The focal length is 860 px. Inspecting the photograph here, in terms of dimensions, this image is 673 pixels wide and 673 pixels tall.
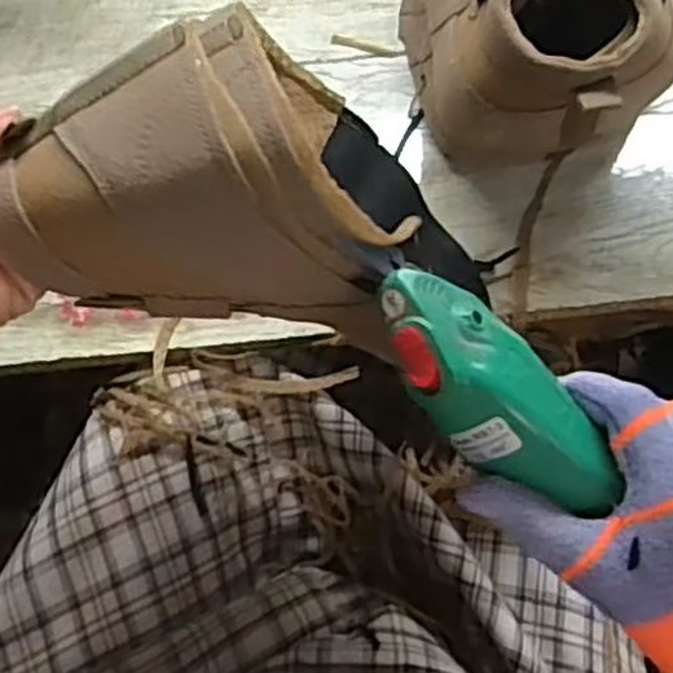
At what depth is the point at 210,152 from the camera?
0.298 meters

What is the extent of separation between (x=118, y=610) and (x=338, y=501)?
137mm

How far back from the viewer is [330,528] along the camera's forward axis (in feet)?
1.779

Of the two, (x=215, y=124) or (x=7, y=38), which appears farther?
(x=7, y=38)

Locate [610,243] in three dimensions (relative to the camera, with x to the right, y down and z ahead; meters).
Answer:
(0.179, -0.061, 0.552)

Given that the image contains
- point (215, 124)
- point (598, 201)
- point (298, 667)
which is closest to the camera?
point (215, 124)

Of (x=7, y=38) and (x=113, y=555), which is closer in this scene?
(x=113, y=555)

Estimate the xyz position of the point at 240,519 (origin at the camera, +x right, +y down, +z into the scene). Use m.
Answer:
(-0.057, 0.107, 0.529)

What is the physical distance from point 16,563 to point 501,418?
31.0 centimetres

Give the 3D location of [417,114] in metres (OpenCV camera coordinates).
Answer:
(0.057, -0.157, 0.591)

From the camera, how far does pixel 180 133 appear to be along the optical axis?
0.302 metres

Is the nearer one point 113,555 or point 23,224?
point 23,224

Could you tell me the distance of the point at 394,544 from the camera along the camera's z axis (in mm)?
534

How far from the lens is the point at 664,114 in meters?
0.607

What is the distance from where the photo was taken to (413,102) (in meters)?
0.594

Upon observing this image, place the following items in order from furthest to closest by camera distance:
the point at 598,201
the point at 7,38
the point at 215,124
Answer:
the point at 7,38
the point at 598,201
the point at 215,124

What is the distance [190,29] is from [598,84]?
21.1 cm

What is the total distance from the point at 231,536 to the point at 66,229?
10.18 inches

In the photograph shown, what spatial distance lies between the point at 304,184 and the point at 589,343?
853mm

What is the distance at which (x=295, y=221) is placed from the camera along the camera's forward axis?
0.309m

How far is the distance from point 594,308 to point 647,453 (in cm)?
23.8

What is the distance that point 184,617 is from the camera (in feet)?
1.623

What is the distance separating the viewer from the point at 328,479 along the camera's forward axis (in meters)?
0.548
